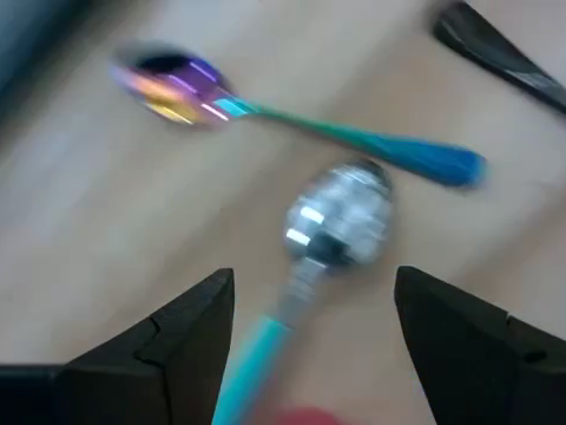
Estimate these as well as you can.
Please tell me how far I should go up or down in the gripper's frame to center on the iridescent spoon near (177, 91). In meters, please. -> 0.049 m up
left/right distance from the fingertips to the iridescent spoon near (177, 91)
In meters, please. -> 0.060 m to the left
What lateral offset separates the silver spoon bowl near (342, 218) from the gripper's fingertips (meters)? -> 0.017 m to the right
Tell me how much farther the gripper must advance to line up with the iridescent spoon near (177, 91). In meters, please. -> 0.096 m
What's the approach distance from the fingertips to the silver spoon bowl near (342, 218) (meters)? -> 0.064 m
